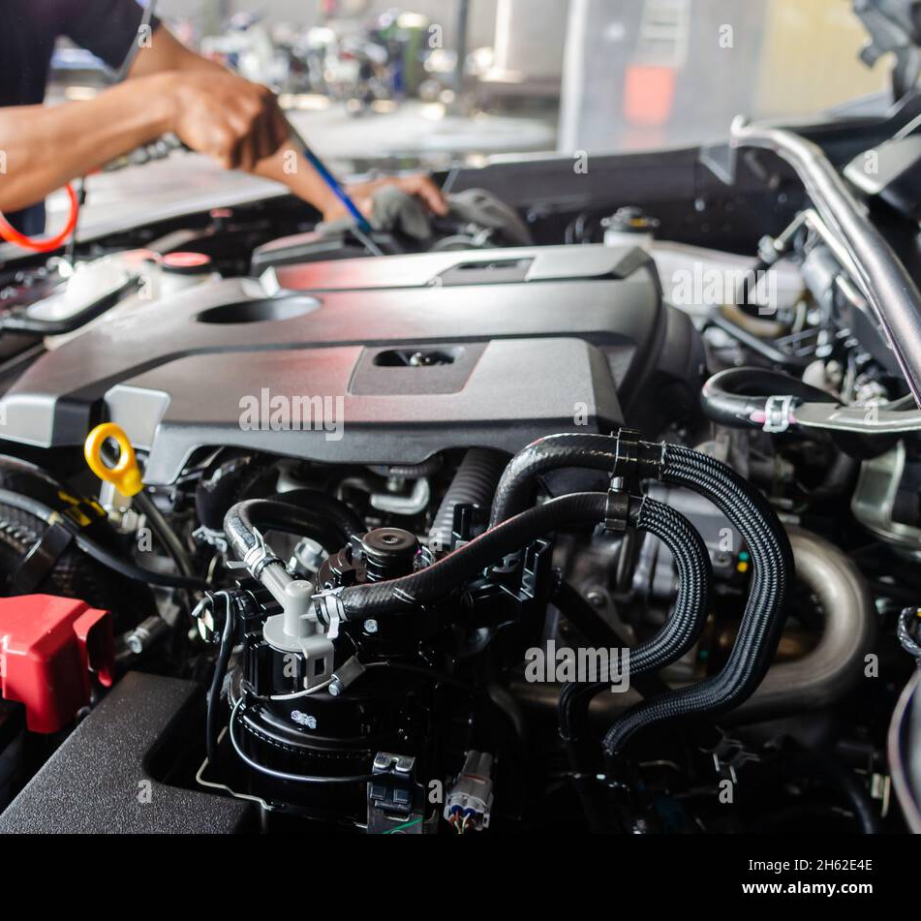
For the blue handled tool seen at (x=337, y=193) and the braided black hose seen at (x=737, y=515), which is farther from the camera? My answer is the blue handled tool.
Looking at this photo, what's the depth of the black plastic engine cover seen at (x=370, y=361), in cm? I'd say 103.5cm.
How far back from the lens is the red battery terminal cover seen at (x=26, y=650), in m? 0.916m or so.
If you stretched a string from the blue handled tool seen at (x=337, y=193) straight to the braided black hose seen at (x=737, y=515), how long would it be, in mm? Close to 942mm.
